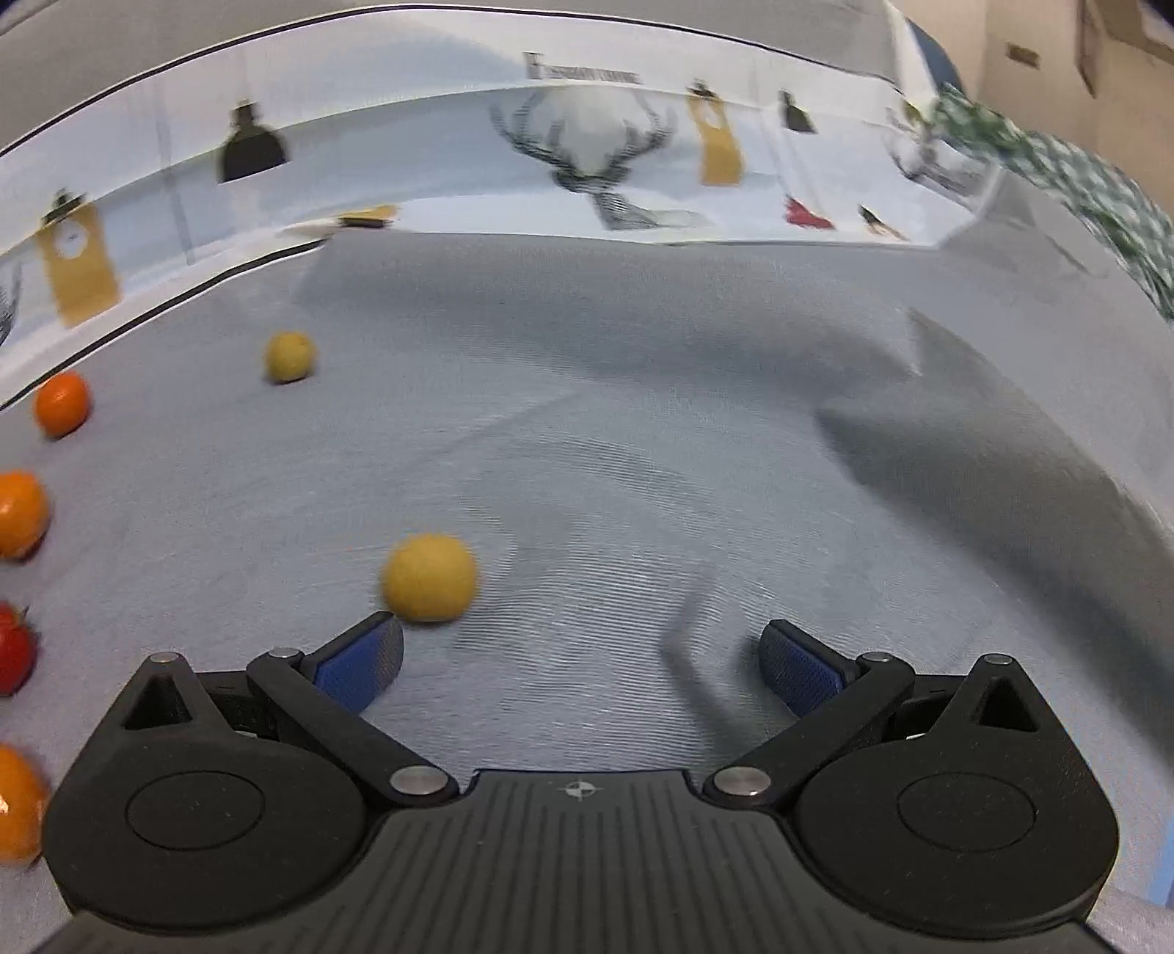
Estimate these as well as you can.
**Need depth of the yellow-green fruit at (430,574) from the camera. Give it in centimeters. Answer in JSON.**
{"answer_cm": 14.7}

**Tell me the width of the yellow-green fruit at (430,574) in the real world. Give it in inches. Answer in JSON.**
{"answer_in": 1.1}

